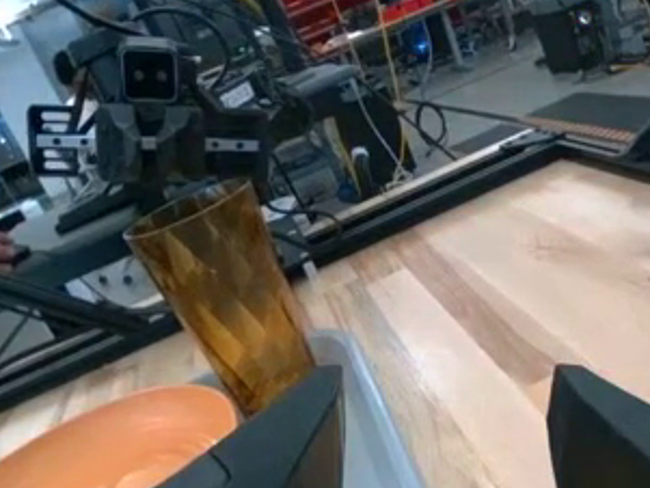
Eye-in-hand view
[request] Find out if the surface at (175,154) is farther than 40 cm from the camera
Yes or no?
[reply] yes
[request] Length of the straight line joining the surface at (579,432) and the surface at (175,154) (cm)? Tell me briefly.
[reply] Roughly 49.0 cm in a straight line.
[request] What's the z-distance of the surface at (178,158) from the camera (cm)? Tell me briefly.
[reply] 56.1 cm, roughly.
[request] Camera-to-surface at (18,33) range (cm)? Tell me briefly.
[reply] Depth: 541.7 cm.
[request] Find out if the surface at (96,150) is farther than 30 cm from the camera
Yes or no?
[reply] yes
